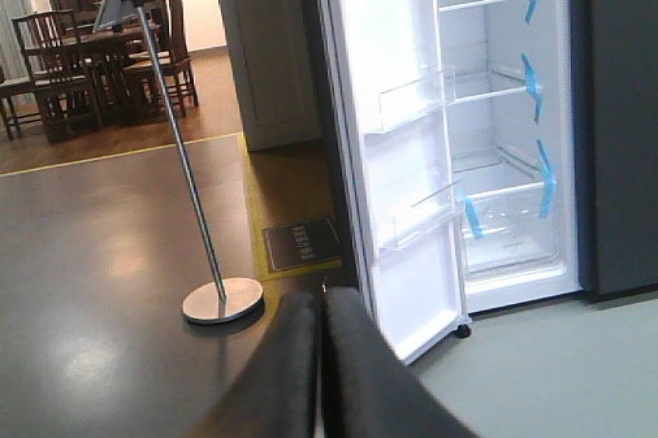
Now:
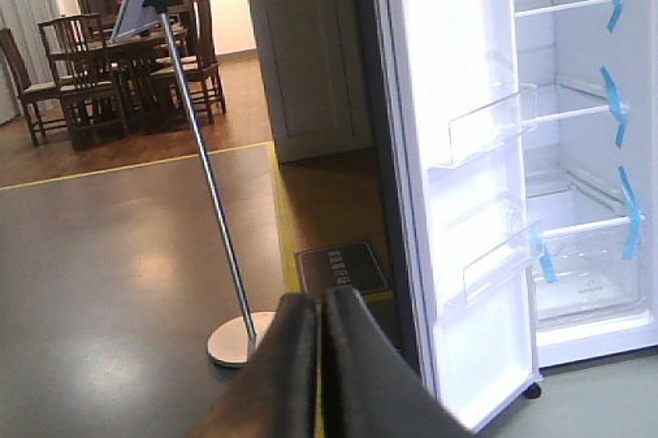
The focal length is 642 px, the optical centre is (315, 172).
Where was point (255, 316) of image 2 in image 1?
[226, 282]
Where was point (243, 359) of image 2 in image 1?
[215, 316]
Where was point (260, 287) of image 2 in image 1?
[231, 259]
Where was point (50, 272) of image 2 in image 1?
[32, 252]
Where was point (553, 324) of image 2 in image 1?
[482, 275]
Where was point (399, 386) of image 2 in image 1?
on the gripper
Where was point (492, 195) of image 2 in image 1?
[423, 162]
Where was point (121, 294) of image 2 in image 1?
[101, 268]
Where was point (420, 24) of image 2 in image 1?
[356, 15]
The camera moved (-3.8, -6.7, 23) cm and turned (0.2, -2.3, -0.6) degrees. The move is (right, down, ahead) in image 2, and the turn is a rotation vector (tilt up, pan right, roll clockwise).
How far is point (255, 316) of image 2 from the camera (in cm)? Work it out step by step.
Match in image 1: (226, 282)
Lens distortion: small
Corrected for the turn = (226, 282) rotated by (-0.2, 2.3, 0.6) degrees = (251, 283)
Disparity in y = 283 - 316 = -33 px
Pixels from centre = 283 - 172 = 111 px
Depth = (focal length · move down - pixels from centre · move ahead) / disparity = (642 · (-6.7) - 111 · 23) / (-33) = (-4301.4 - 2553) / (-33) = -6854.4 / (-33) = 207.7 cm
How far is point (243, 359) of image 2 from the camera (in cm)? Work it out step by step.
Match in image 1: (215, 316)
Lens distortion: small
Corrected for the turn = (215, 316) rotated by (-0.2, 2.3, 0.6) degrees = (240, 317)
Disparity in y = 317 - 359 = -42 px
Pixels from centre = 317 - 172 = 145 px
Depth = (focal length · move down - pixels from centre · move ahead) / disparity = (642 · (-6.7) - 145 · 23) / (-42) = (-4301.4 - 3335) / (-42) = -7636.4 / (-42) = 181.8 cm
